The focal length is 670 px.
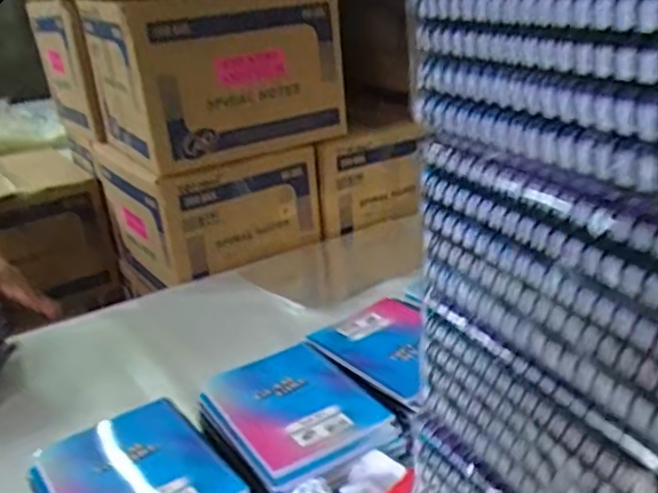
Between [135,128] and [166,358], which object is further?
[135,128]

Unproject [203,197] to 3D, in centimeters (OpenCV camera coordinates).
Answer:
(-23.2, -9.1, 125.3)

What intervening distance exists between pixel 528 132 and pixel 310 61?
3.887ft

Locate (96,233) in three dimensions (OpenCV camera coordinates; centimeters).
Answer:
(-56.2, -3.0, 165.6)

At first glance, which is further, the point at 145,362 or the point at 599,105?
the point at 145,362

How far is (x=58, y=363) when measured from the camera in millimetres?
1062

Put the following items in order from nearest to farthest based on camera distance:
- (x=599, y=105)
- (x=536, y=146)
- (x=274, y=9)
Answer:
(x=599, y=105)
(x=536, y=146)
(x=274, y=9)

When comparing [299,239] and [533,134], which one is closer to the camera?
[533,134]

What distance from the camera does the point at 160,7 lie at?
1169 millimetres

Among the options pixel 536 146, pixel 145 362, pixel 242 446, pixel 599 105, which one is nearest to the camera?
pixel 599 105

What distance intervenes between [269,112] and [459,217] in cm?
113.5

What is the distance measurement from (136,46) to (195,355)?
539 millimetres

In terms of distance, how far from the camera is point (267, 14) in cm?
124.7

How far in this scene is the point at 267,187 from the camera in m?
1.337

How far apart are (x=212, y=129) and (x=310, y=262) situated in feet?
1.160

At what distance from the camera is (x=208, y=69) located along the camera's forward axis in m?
1.215

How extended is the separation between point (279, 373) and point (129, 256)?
0.908 metres

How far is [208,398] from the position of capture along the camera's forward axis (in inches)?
29.59

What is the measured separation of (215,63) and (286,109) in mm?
169

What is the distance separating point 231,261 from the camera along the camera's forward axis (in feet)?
4.330

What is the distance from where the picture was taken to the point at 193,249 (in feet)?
4.208

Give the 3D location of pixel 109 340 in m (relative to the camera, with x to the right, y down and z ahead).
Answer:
(-0.358, 0.154, 1.109)

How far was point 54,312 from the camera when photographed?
112.0 centimetres
